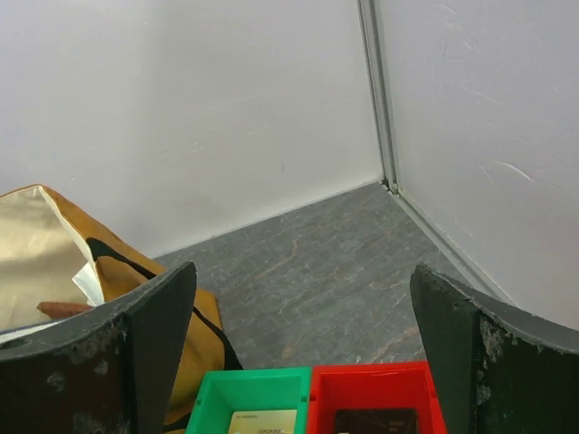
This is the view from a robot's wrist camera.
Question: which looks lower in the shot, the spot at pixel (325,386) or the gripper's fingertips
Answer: the spot at pixel (325,386)

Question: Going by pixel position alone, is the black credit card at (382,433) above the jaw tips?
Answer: no

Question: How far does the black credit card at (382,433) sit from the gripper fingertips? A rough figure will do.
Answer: 31 cm

